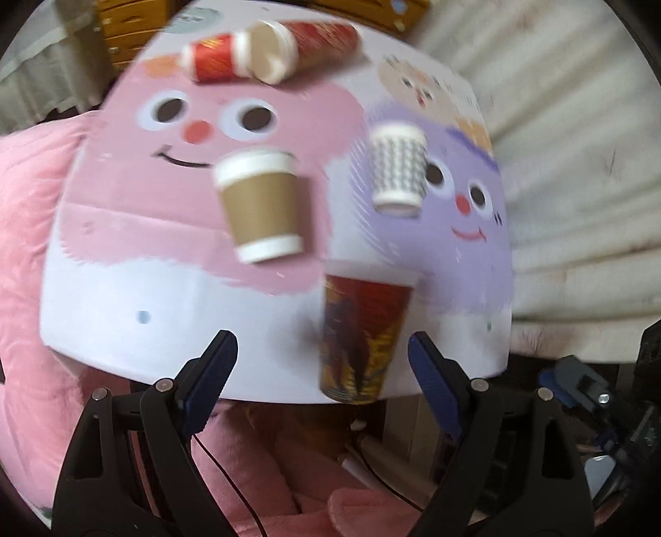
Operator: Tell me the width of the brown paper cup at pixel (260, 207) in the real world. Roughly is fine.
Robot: 6 centimeters
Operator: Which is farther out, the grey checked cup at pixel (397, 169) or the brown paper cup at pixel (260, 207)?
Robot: The grey checked cup
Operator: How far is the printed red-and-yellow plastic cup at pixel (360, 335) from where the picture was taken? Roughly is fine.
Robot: 19 centimeters
